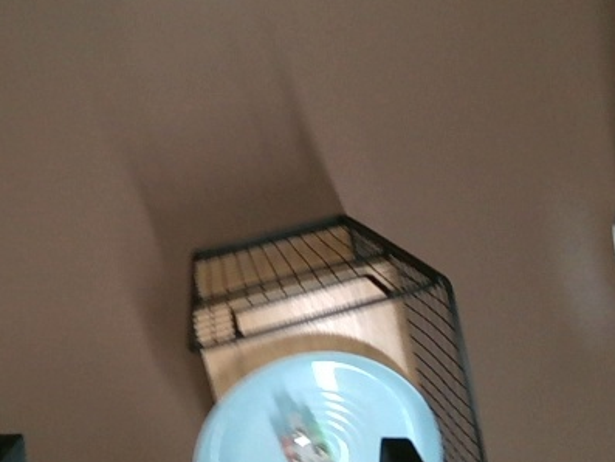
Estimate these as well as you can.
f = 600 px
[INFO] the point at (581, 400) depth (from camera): 68 cm
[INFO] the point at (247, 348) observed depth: 44 cm
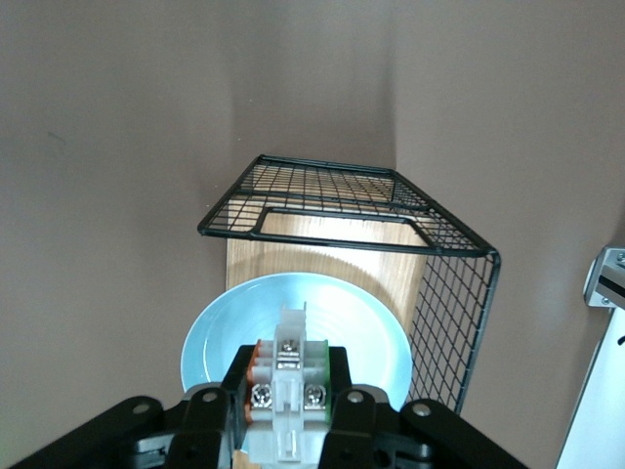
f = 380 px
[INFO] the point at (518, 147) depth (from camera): 42 cm
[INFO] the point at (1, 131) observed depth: 41 cm
